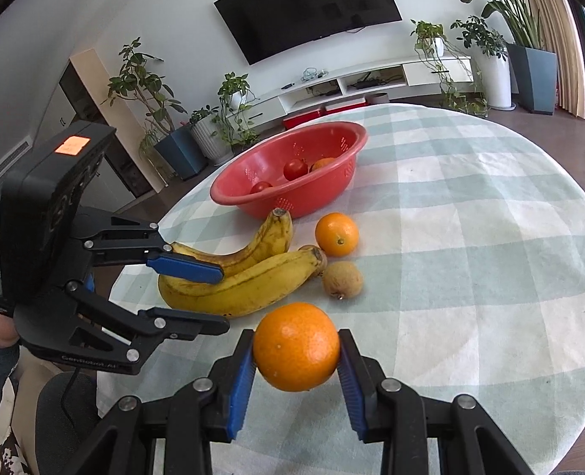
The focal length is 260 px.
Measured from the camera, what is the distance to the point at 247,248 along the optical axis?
0.22m

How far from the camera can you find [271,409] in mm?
136

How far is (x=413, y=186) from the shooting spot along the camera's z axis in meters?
0.25

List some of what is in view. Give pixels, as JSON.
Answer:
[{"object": "thin black cable", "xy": [71, 380]}]

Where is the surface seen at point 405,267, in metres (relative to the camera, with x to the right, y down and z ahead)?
(0.085, 0.021, 0.181)

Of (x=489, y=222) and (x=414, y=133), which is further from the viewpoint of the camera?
(x=414, y=133)

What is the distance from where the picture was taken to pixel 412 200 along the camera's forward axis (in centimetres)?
23.2

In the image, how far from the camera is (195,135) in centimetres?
220.2

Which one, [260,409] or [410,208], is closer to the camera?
[260,409]

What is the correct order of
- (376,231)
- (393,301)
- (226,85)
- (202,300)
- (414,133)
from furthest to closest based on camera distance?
1. (226,85)
2. (414,133)
3. (376,231)
4. (202,300)
5. (393,301)

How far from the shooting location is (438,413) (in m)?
0.06

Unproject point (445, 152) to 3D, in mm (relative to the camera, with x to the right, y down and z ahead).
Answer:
(191, -114, 275)

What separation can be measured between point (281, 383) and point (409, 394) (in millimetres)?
51

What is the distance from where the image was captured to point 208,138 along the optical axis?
7.201ft

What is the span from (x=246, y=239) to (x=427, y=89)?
7.392ft

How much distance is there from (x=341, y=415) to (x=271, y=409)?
0.153 ft

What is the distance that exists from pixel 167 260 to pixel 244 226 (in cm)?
14.7

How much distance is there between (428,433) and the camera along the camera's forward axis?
5.6 cm
